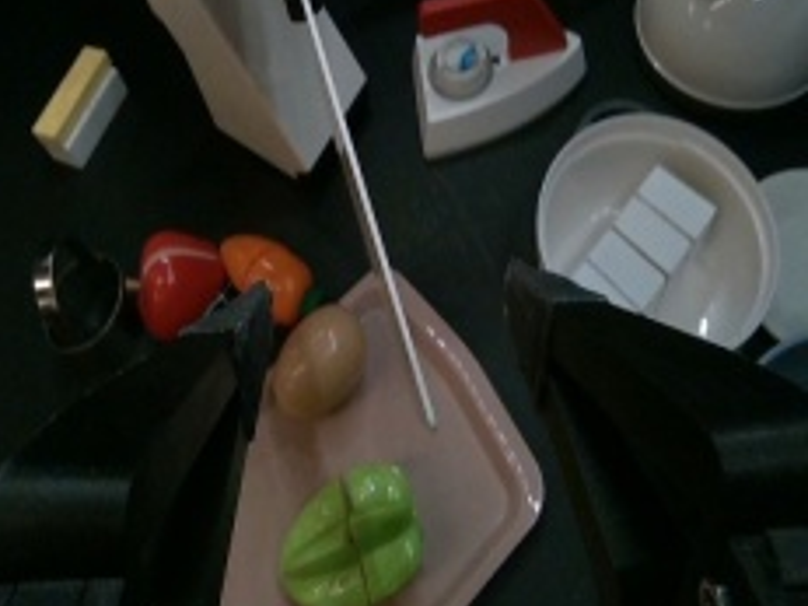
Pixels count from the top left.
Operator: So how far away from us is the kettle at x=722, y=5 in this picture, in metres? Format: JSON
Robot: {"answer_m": 0.328}
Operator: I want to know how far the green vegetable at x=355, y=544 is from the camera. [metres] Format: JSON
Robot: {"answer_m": 0.262}
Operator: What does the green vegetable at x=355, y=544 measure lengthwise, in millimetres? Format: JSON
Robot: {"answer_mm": 72}
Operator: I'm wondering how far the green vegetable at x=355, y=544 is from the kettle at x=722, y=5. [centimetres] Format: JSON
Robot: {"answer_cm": 31.5}
